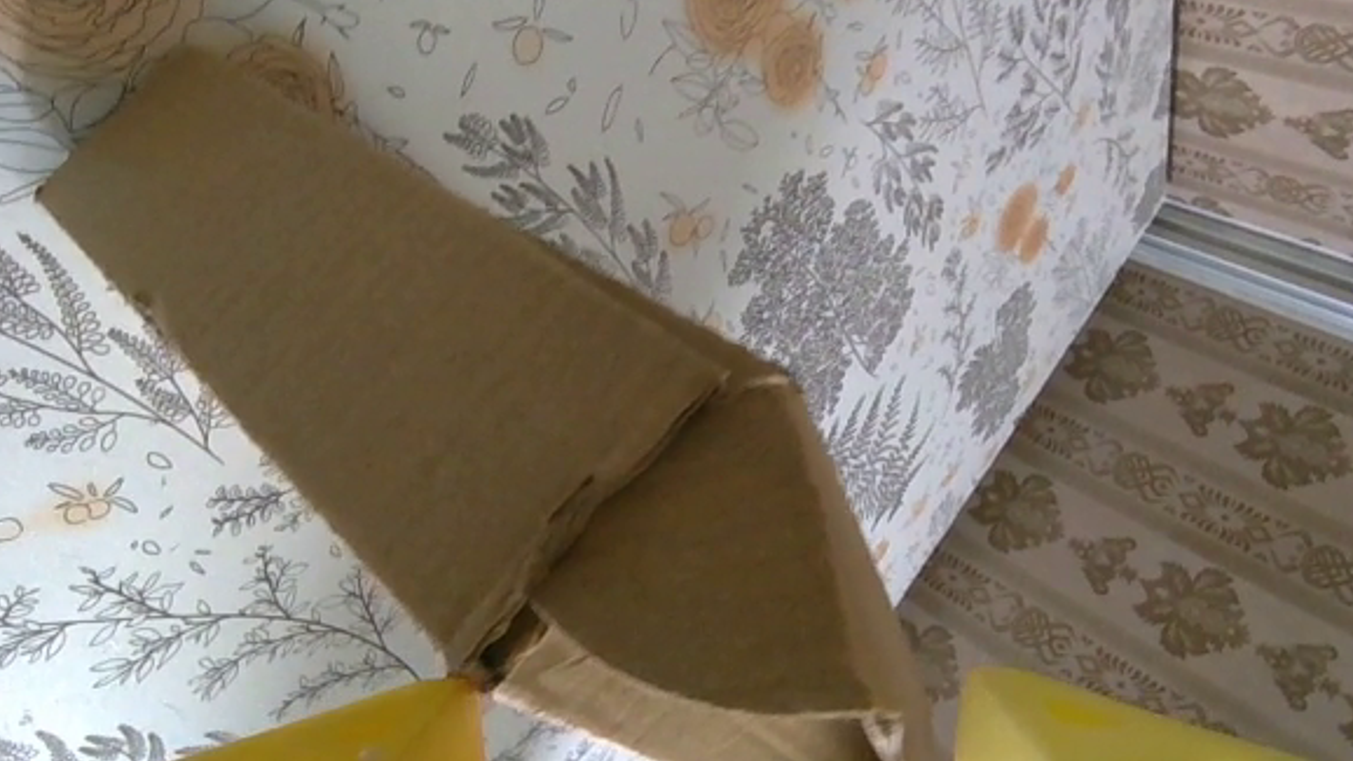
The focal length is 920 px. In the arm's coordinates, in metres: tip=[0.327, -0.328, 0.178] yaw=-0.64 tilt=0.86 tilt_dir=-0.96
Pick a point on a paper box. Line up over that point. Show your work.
Paper box: at (593, 492)
Where the gripper would land: (610, 628)
Gap right in the picture ≈ 0.001 m
Gap up in the picture ≈ 0.020 m
Picture right, in the arm's axes = (cos(yaw), sin(yaw)) = (cos(-0.64), sin(-0.64)) = (0.802, -0.597)
Picture up, in the arm's axes = (-sin(yaw), cos(yaw)) = (0.597, 0.802)
Move = gap right × picture right + gap up × picture up = 0.001 × (0.802, -0.597) + 0.020 × (0.597, 0.802) = (0.013, 0.015) m
New position = tip + move = (0.327, -0.328) + (0.013, 0.015) = (0.340, -0.313) m
Distance to move = √(0.013² + 0.015²) = 0.01985 m
Lined up before the move (within 0.02 m)? 0.01985 < 0.02, so yes
